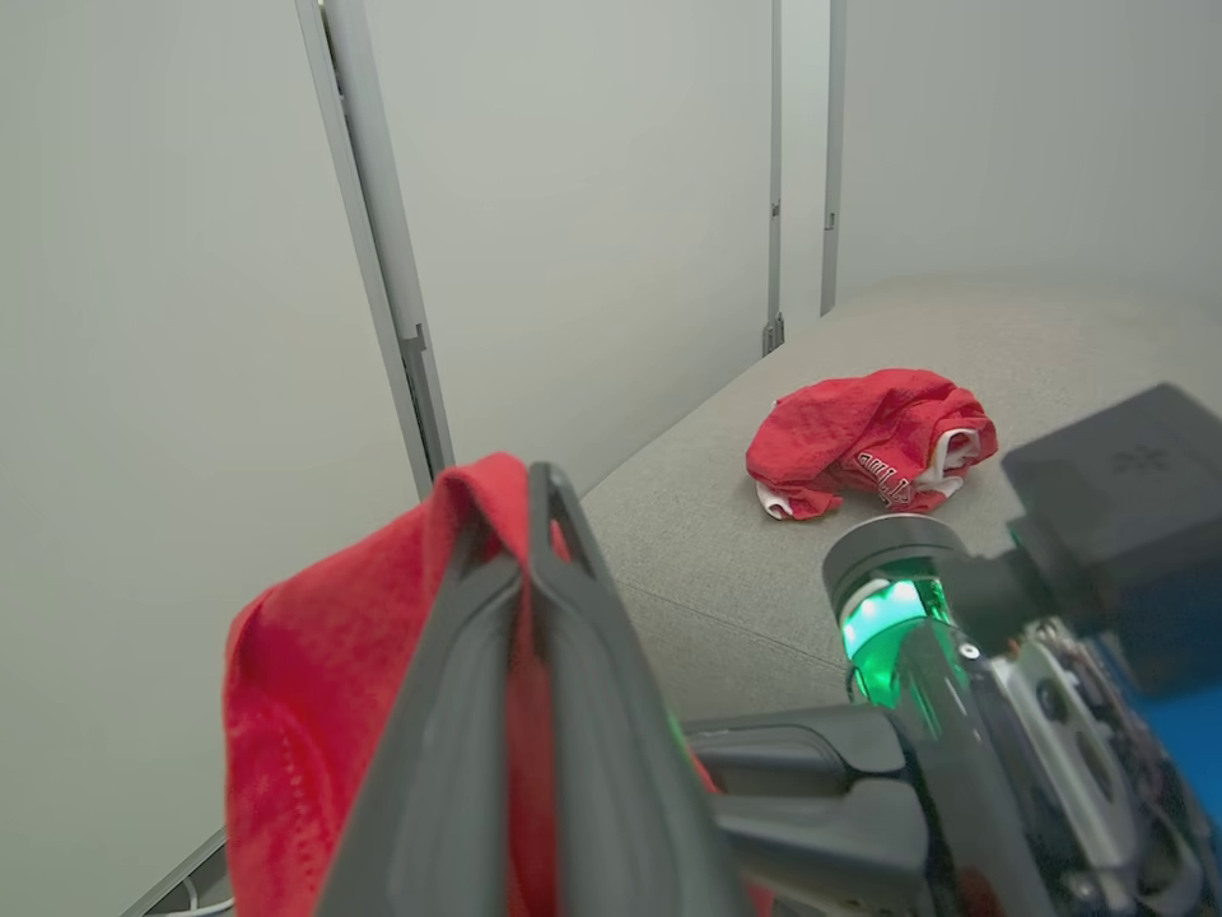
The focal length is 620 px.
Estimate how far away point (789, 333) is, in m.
1.433
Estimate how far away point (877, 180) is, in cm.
117.1
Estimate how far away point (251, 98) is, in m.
0.558
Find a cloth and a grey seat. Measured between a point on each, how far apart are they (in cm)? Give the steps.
Cloth: pixel (887, 434), depth ≈ 49.0 cm
Grey seat: pixel (1052, 352), depth ≈ 74.2 cm
Offset across the image ≈ 36.2 cm
Depth offset = 74.2 - 49.0 = 25.2 cm
Straight-line distance = √(offset across the image² + depth offset²) = √(36.2² + 25.2²) = 44.1 cm
